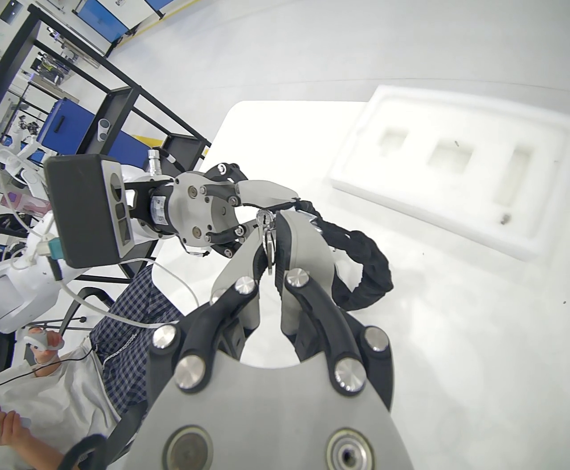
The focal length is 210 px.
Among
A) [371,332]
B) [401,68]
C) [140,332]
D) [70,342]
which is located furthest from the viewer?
[70,342]

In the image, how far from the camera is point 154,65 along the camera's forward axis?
111.62 inches

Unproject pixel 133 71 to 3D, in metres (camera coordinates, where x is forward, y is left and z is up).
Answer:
(3.220, 2.284, 2.480)

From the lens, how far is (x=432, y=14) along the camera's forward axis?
40.81 inches

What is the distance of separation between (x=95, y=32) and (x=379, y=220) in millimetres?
6891

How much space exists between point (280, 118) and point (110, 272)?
2.079 metres

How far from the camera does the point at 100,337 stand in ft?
2.261

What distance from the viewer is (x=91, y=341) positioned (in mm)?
696

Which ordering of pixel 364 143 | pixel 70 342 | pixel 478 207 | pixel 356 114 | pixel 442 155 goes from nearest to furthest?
pixel 478 207, pixel 442 155, pixel 364 143, pixel 356 114, pixel 70 342

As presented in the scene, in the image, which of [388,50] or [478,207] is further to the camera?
[388,50]

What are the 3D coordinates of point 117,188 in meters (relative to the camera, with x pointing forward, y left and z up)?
(0.137, 0.105, 0.025)

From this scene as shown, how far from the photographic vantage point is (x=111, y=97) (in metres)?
0.947

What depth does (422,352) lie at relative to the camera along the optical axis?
0.281 m

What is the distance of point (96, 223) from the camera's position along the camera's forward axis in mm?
122

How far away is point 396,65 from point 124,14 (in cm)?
535.6

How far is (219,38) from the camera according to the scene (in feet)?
6.919

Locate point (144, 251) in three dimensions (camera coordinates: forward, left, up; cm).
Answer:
(100.2, 63.2, -11.9)

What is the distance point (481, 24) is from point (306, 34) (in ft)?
3.499

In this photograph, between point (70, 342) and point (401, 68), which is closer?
point (401, 68)

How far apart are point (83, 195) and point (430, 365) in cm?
41.3

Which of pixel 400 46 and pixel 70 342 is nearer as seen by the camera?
pixel 400 46

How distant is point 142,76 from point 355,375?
13.561 ft

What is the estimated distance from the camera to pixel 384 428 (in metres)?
0.046
